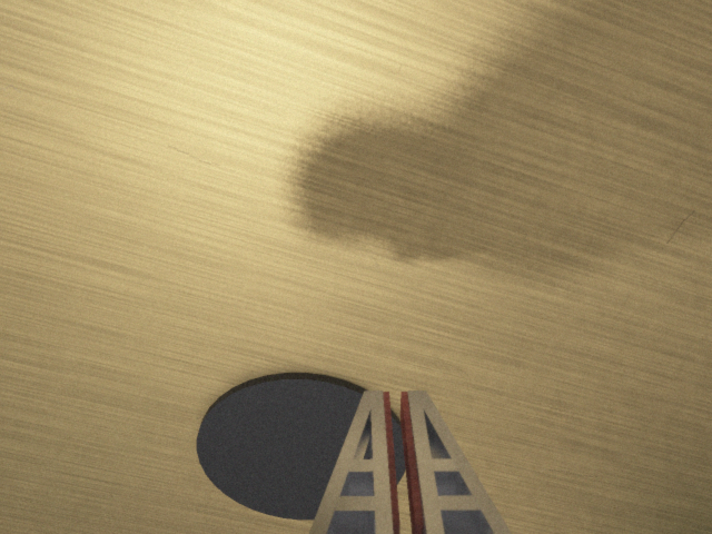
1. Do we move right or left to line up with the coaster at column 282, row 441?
left
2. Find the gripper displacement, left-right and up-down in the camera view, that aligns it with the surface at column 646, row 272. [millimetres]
96 right and 2 up
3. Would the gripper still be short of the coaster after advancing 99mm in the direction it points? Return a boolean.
False
